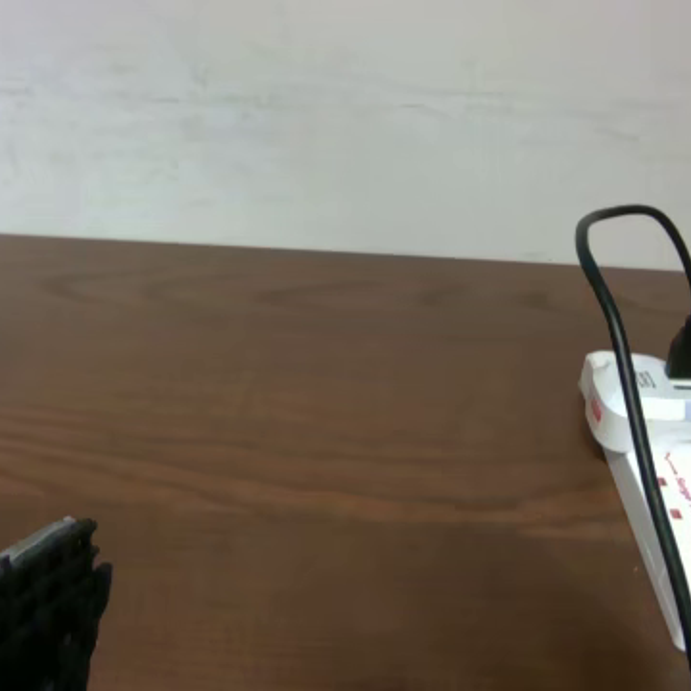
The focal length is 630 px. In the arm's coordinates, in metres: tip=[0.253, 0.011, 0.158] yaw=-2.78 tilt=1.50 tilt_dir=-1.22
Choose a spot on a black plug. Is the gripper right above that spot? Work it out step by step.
Black plug: pixel (686, 356)
Spot straight below the gripper: below the image
Offset right in the image ≈ 0.164 m
Offset up in the image ≈ 0.225 m
Image right, in the arm's axes = (cos(yaw), sin(yaw)) = (cos(-2.78), sin(-2.78)) = (-0.935, -0.354)
Image up, in the arm's axes = (-sin(yaw), cos(yaw)) = (0.354, -0.935)
Move = offset right × image right + offset up × image up = 0.164 × (-0.935, -0.354) + 0.225 × (0.354, -0.935) = (-0.074, -0.268) m
Goal = tip + move = (0.253, 0.011) + (-0.074, -0.268) = (0.179, -0.257) m
Distance to move = √((-0.074)² + (-0.268)²) = 0.278 m
Lined up (within 0.02 m)? 0.278 ≥ 0.02, so no
